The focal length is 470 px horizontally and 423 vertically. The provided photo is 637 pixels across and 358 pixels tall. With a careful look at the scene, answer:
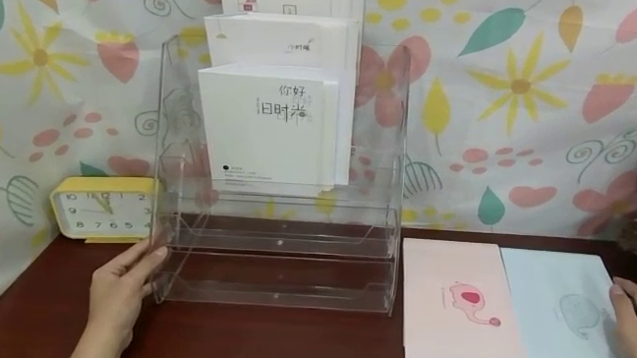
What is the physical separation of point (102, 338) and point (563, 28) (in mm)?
631

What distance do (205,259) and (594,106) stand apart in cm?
57.7

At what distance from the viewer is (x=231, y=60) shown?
1.757 ft

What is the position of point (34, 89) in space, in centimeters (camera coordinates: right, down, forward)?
(-36.1, -12.8, 62.2)

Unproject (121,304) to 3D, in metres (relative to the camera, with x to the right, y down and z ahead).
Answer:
(-0.213, 0.152, 0.532)

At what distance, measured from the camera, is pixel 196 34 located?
62.6 cm

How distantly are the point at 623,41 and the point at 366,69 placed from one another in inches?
11.88

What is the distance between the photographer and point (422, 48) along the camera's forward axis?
1.920 feet

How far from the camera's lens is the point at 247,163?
0.59 m

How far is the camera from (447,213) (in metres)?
0.74

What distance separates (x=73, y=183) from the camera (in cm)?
73.7

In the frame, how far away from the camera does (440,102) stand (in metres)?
0.62

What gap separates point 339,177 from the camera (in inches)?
24.73

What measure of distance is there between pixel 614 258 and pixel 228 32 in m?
0.64

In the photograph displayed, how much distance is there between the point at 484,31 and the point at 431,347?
427mm

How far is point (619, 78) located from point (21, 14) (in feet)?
2.36

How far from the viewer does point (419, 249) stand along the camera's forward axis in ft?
2.32

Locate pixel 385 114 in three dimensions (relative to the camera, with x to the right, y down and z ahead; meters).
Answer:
(0.096, -0.103, 0.661)
